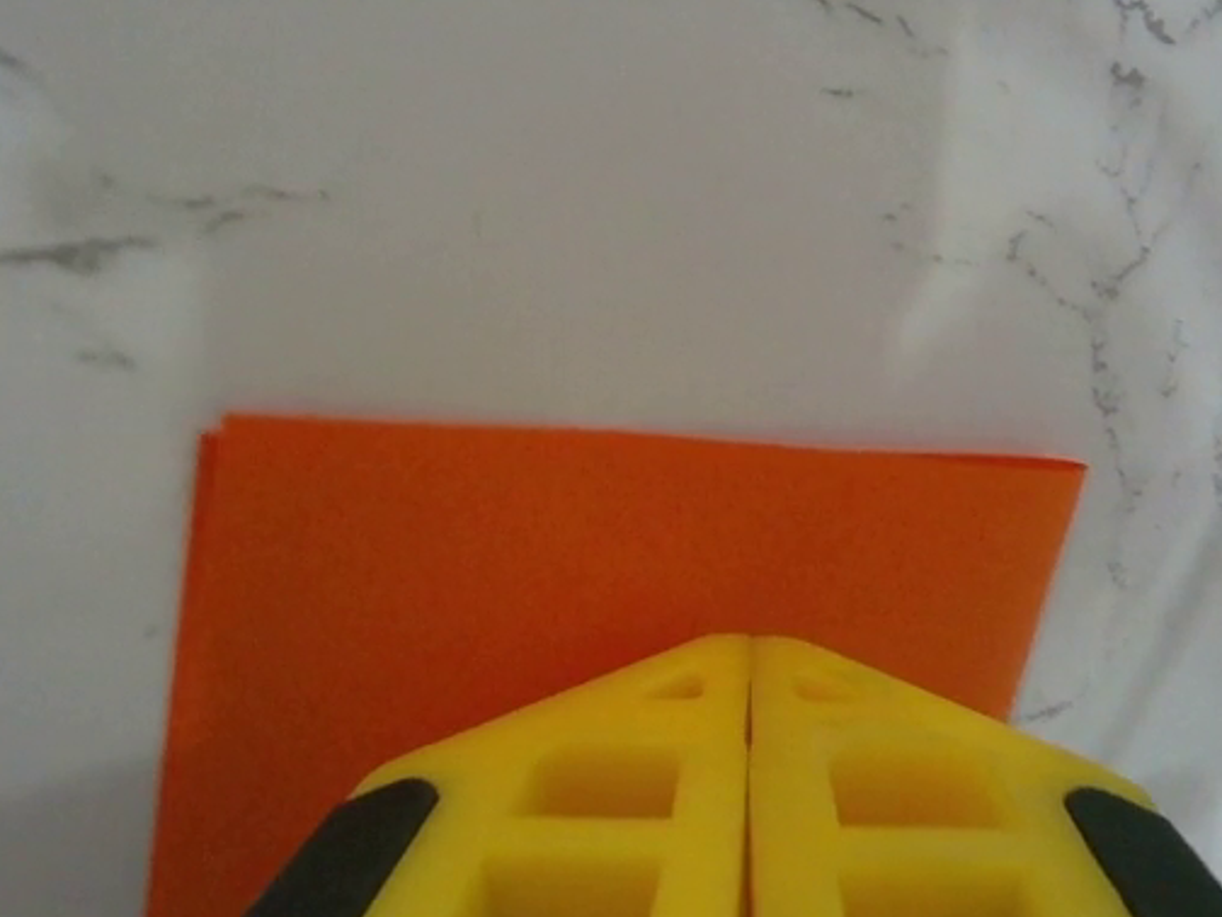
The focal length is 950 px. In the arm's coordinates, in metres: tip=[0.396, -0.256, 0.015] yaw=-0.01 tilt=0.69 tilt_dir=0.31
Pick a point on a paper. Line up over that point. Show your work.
Paper: pixel (575, 566)
Where the gripper would land: (736, 676)
Gap right in the image ≈ -0.017 m
Gap up in the image ≈ 0.018 m
Image right, in the arm's axes = (cos(yaw), sin(yaw)) = (cos(-0.01), sin(-0.01)) = (1.000, -0.010)
Image up, in the arm's axes = (-sin(yaw), cos(yaw)) = (0.010, 1.000)
Move = gap right * image right + gap up * image up = -0.017 * (1.000, -0.010) + 0.018 * (0.010, 1.000) = (-0.017, 0.018) m
New position = tip + move = (0.396, -0.256) + (-0.017, 0.018) = (0.379, -0.238) m
Distance to move = sqrt((-0.017)^2 + 0.018^2) = 0.025 m
Already lined up (within 0.02 m)? 0.025 >= 0.02, so no
